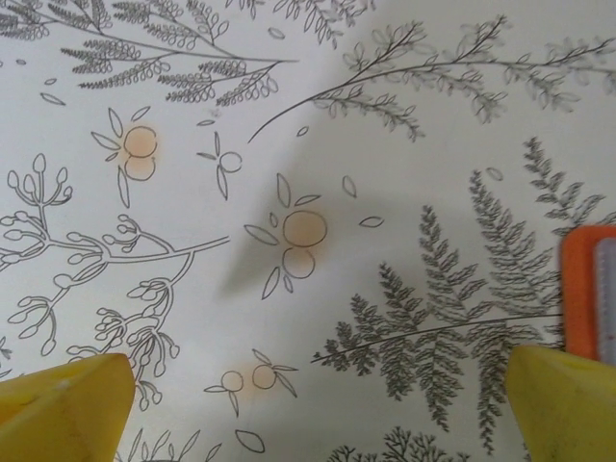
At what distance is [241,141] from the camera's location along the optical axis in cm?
11.5

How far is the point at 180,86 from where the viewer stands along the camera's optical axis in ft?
0.387

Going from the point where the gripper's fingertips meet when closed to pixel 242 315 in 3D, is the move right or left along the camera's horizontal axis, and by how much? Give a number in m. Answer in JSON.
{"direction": "left", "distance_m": 0.022}

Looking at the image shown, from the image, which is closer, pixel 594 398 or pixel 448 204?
pixel 594 398

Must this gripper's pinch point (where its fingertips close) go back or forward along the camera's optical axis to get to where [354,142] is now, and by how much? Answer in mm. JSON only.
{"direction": "forward", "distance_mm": 19}

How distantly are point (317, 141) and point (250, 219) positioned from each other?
31 mm

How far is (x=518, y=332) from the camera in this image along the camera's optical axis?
104 millimetres

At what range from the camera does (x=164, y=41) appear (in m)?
0.120

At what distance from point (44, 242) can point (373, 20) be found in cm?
12.3

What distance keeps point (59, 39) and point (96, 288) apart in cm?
8.3

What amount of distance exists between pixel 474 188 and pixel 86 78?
126 mm

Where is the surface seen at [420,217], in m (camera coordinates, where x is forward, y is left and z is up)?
(0.109, -0.032, 0.004)

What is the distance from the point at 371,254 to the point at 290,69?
2.46 inches

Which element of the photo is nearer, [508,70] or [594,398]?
[594,398]

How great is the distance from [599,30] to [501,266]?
0.079m

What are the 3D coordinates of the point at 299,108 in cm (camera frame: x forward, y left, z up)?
(11.5, 0.4, 3.8)

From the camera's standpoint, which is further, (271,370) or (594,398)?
(271,370)

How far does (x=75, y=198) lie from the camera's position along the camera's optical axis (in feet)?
0.376

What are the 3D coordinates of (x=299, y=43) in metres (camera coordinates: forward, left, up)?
(0.118, 0.004, 0.059)

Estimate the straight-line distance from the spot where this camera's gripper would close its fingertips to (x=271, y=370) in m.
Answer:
0.018

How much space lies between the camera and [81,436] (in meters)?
0.075

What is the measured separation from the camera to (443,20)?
117mm

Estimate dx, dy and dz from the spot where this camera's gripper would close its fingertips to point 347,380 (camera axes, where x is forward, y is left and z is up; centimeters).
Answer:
(1.1, -0.8, -0.7)

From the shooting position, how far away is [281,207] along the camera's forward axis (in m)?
0.111

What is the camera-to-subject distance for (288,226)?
0.363ft
